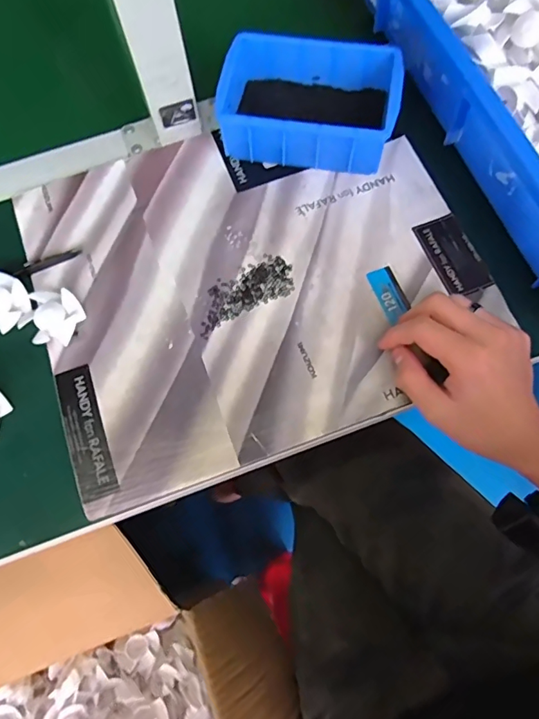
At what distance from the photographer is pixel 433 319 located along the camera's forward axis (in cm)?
33.1

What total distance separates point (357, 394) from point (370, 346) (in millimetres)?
39

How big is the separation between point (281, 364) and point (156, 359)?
97 mm

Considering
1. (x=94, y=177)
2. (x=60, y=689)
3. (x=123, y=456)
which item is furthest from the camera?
(x=60, y=689)

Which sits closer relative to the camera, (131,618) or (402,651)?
(402,651)

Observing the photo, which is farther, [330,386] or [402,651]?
[402,651]

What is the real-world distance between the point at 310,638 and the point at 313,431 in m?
0.273

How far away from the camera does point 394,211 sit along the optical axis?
1.358 feet

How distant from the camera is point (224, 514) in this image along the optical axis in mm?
1023

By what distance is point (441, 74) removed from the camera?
0.403 metres

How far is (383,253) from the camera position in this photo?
1.310ft

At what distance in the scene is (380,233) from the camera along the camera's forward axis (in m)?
0.407

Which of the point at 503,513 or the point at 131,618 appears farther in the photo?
the point at 131,618

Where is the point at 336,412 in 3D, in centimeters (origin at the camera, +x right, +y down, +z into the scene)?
(4.9, 3.9, 35.8)

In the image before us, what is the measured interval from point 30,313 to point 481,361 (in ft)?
1.079

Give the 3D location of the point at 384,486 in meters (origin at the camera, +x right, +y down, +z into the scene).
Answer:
(0.110, 0.121, 0.465)

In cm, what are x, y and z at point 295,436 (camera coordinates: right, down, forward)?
(1.9, 5.6, 35.3)

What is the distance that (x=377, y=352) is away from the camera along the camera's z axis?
36.8 centimetres

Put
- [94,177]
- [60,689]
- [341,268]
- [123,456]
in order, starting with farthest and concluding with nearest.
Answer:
[60,689] > [94,177] > [341,268] > [123,456]

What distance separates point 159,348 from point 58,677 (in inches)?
15.69

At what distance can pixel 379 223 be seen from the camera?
41.1cm

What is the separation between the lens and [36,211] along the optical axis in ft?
1.392

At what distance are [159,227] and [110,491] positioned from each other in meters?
0.220
